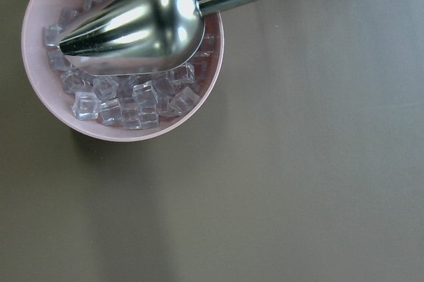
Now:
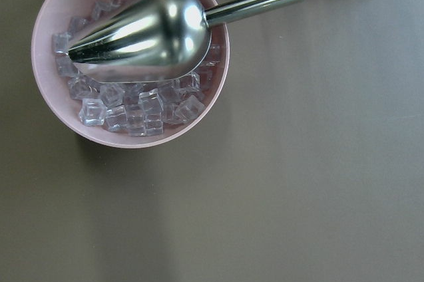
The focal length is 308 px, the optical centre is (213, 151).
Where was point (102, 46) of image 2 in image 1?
[93, 38]
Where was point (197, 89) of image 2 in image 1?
[192, 80]
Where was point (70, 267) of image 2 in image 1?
[69, 262]
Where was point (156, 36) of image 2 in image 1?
[148, 27]
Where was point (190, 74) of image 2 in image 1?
[184, 65]
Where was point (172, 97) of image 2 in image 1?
[166, 89]
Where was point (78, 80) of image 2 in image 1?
[70, 73]
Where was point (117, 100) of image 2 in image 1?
[111, 93]
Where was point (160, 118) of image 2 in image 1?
[154, 110]
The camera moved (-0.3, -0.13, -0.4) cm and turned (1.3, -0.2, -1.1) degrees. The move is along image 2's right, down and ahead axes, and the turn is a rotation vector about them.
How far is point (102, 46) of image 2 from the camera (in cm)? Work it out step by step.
In image 1: (93, 38)
Lens distortion: small
Corrected for the turn = (93, 38) rotated by (-1.3, 0.2, 1.1) degrees = (97, 44)
Parallax in x = 97 - 102 = -5 px, too small to triangulate
Depth by eye ~ 30.9 cm
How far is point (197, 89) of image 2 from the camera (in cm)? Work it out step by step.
In image 1: (192, 80)
Lens distortion: small
Corrected for the turn = (192, 80) rotated by (-1.3, 0.2, 1.1) degrees = (194, 87)
Parallax in x = 194 - 197 = -3 px, too small to triangulate
Depth by eye ~ 34.7 cm
